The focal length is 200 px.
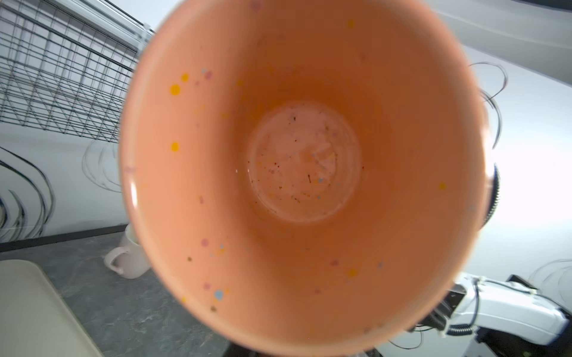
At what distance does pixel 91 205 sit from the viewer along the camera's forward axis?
0.463m

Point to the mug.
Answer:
(303, 161)

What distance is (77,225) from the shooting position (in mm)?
460

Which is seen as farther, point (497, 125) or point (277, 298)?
point (497, 125)

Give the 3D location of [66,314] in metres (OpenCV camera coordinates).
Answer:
(-0.352, 0.201, 0.321)

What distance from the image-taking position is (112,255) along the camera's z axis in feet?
1.193

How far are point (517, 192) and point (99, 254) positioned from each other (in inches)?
42.33

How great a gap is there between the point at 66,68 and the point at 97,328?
1.310ft

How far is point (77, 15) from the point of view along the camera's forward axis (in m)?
0.265

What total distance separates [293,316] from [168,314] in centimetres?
48.8

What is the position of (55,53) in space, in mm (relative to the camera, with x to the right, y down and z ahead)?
(-326, -171, 285)

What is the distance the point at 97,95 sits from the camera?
1.190ft

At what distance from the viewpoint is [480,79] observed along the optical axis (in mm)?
609

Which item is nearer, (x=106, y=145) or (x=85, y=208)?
(x=106, y=145)

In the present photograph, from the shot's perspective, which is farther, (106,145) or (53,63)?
(106,145)

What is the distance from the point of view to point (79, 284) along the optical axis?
0.371 m

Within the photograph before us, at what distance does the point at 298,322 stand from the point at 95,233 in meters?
0.626

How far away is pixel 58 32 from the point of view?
271 mm
